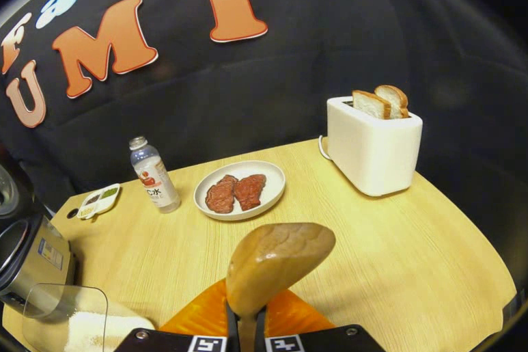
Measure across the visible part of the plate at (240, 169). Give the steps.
True size ≈ 18.8 cm
Opposite edges: (195, 202), (285, 179)
Size in the image = √((285 - 195)² + (202 - 179)²) = 93 px
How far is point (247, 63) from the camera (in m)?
0.490
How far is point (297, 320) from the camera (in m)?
0.086
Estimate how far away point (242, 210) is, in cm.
38.8
